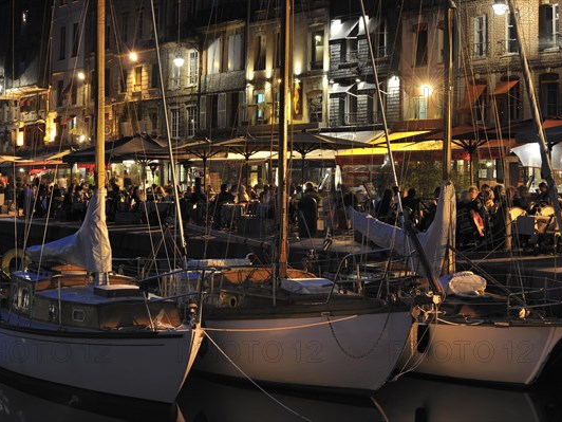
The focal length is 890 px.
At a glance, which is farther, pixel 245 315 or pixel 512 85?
pixel 512 85

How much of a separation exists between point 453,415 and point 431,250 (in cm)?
292

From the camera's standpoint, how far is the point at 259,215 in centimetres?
2547

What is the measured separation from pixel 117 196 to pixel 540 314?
21604 millimetres

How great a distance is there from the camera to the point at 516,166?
3506 centimetres

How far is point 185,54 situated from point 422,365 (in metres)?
40.7

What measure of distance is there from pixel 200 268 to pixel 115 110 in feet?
151

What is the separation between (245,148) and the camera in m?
28.0

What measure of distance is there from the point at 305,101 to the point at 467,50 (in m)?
11.4

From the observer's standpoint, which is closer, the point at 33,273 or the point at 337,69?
the point at 33,273

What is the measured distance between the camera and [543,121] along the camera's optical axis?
77.5ft

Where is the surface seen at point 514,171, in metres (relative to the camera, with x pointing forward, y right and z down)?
(35.16, 9.29, -1.55)

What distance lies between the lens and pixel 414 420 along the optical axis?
12734 mm

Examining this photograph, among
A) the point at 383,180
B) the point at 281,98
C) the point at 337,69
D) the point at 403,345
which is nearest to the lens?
the point at 403,345

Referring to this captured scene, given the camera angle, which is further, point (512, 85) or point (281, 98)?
point (512, 85)

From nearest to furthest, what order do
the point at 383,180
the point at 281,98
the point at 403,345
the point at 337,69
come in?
the point at 403,345 → the point at 281,98 → the point at 383,180 → the point at 337,69

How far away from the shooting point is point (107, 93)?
5916cm

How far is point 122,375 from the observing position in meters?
12.5

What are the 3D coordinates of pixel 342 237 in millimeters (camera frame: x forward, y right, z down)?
(24109, 1683, 719)

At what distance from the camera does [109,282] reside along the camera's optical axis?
14227mm

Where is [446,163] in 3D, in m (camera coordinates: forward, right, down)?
(15.77, 2.95, -0.85)

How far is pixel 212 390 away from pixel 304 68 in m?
33.5

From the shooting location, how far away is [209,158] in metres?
31.8
